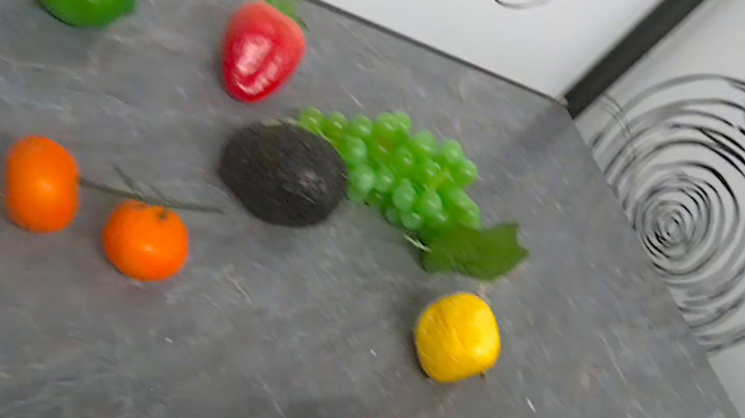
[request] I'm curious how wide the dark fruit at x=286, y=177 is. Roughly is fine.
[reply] The real width of the dark fruit at x=286, y=177 is roughly 8 cm.
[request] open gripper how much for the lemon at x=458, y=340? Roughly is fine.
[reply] The width of the lemon at x=458, y=340 is 5 cm.
